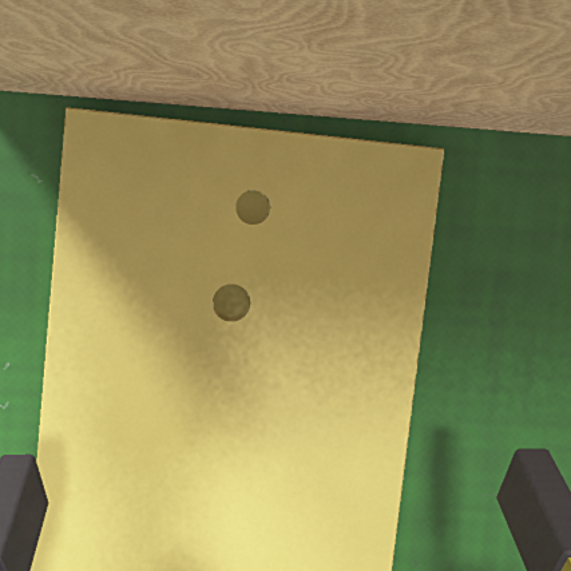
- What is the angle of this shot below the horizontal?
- 80 degrees
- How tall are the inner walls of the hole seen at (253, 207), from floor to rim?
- 0.2 in
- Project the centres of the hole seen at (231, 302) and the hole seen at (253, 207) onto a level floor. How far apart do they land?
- 1.1 in
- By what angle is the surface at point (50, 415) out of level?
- 0 degrees
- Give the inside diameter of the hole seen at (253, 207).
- 0.4 in
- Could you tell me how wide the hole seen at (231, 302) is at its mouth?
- 0.4 in
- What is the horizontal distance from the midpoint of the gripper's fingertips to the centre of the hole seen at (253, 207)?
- 2.3 in
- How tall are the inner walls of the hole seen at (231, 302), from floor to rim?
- 0.3 in
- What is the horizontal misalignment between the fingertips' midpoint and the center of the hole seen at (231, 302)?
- 1.3 in
